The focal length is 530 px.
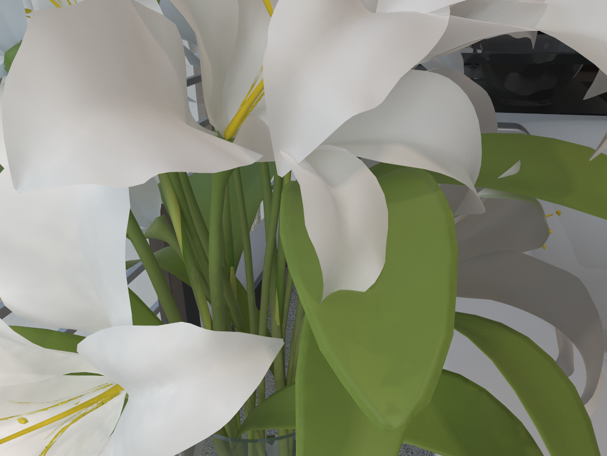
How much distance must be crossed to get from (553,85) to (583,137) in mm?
1362

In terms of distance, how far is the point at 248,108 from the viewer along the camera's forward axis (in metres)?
0.20

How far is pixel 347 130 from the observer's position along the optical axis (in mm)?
208

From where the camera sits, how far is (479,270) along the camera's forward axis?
320 mm

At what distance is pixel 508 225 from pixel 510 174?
0.05m

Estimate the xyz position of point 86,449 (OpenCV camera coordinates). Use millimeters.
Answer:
(-100, 104, 241)

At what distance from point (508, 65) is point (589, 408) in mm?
3362

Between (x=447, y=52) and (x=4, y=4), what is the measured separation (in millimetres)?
214

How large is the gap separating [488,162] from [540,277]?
8 centimetres

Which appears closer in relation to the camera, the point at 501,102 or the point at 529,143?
the point at 529,143

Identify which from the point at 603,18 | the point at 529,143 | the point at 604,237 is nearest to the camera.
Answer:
the point at 603,18

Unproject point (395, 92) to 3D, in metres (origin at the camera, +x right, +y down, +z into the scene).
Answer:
(0.04, -0.05, 0.21)

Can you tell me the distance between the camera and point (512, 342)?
28 centimetres

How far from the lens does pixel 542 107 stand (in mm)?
3300

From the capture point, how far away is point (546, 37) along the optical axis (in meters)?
3.14

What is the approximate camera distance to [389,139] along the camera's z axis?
20cm

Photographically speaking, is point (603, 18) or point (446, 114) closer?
point (603, 18)

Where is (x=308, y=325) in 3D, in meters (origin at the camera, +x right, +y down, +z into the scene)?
(0.00, 0.04, 0.22)

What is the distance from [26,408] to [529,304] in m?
0.27

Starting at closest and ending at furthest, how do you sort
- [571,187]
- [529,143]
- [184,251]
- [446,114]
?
[446,114] → [571,187] → [529,143] → [184,251]

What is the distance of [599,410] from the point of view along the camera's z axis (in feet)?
2.20

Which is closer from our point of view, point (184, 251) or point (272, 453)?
point (184, 251)

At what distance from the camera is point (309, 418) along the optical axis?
20cm
